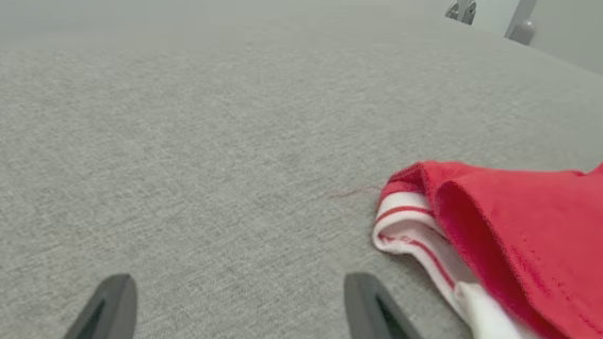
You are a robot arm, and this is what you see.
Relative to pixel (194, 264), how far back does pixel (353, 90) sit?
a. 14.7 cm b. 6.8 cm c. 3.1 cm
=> a
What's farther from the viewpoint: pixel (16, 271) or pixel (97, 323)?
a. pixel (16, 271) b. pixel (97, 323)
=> a
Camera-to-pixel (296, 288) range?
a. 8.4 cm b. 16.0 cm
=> b
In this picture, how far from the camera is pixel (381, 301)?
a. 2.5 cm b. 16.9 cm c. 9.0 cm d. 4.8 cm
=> c
